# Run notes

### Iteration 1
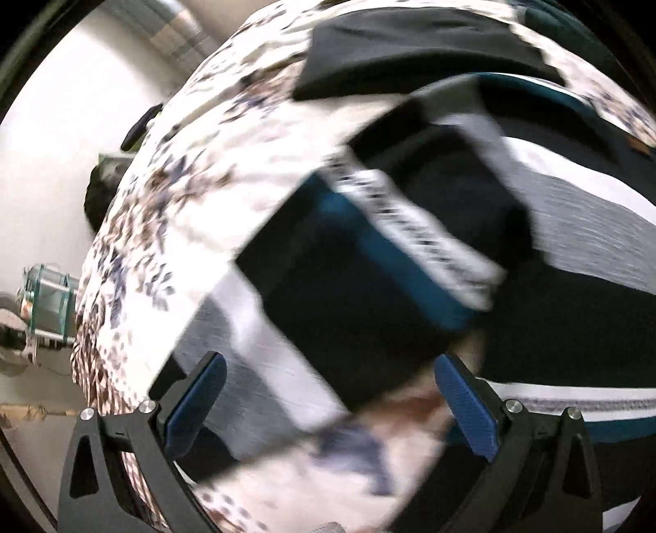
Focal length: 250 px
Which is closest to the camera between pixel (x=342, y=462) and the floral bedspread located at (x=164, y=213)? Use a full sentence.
From the camera's viewpoint, the closer of pixel (x=342, y=462) and the floral bedspread located at (x=164, y=213) is pixel (x=342, y=462).
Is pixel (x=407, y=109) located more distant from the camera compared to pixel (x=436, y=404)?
yes
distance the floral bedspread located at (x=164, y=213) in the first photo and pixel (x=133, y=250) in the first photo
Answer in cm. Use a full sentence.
The distance separating the floral bedspread located at (x=164, y=213) in the first photo and pixel (x=133, y=250) in the first photo is roughly 9.1 centimeters.

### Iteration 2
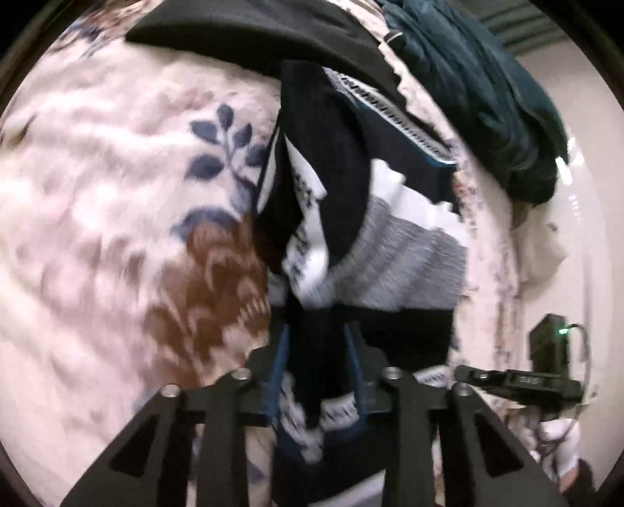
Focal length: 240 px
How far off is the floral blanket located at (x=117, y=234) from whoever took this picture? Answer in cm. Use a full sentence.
The camera sees the floral blanket located at (x=117, y=234) at a depth of 9.2 centimeters.
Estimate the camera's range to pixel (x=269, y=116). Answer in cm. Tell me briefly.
Measured from the camera, pixel (x=269, y=116) is 15.1 centimeters away.

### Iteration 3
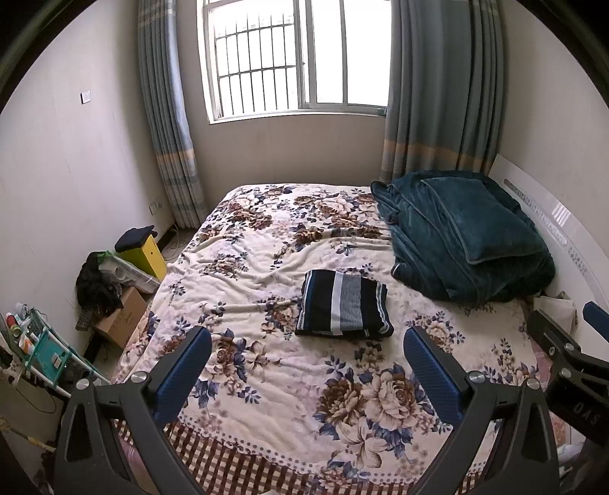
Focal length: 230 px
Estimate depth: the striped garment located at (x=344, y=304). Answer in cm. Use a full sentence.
From the viewpoint of this photo, the striped garment located at (x=344, y=304) is 71.9 centimeters away.
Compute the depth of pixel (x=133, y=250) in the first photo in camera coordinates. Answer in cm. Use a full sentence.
The distance between the camera and pixel (x=133, y=250) in the first photo comes out to 29.0 centimeters.
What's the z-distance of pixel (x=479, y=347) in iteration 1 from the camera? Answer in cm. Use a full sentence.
From the look of it, pixel (x=479, y=347) in iteration 1 is 11.1 centimeters from the camera.
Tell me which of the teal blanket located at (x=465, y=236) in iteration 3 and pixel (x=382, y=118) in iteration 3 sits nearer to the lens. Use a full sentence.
Between the teal blanket located at (x=465, y=236) in iteration 3 and pixel (x=382, y=118) in iteration 3, the lens is nearest to the teal blanket located at (x=465, y=236) in iteration 3.
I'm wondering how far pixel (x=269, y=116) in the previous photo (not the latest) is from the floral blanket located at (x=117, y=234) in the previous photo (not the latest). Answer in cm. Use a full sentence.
The Euclidean distance from the floral blanket located at (x=117, y=234) in the previous photo (not the latest) to pixel (x=269, y=116) in the previous photo (not the latest) measures 13.1 centimeters.
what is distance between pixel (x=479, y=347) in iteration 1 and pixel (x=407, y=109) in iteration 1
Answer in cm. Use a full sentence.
The direct distance between pixel (x=479, y=347) in iteration 1 and pixel (x=407, y=109) in iteration 1 works out to 17.4 centimeters.
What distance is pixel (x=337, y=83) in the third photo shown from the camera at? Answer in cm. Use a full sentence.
The camera is separated from pixel (x=337, y=83) in the third photo shown by 131.8 centimeters.
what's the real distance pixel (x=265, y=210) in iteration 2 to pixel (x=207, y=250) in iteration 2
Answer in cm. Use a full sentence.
Pixel (x=265, y=210) in iteration 2 and pixel (x=207, y=250) in iteration 2 sit about 4.0 centimeters from each other.
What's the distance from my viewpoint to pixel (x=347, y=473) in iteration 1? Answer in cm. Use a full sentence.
The estimated depth of pixel (x=347, y=473) in iteration 1 from the camera is 12.6 centimeters.
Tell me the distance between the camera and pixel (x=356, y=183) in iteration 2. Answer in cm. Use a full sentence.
The distance between the lens and pixel (x=356, y=183) in iteration 2 is 13.5 centimeters.
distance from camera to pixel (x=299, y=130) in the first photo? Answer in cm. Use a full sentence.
The depth at pixel (x=299, y=130) in the first photo is 22.1 centimeters.
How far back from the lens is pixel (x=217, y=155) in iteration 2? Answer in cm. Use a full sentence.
The distance between the camera and pixel (x=217, y=155) in iteration 2 comes out to 12.7 centimeters.
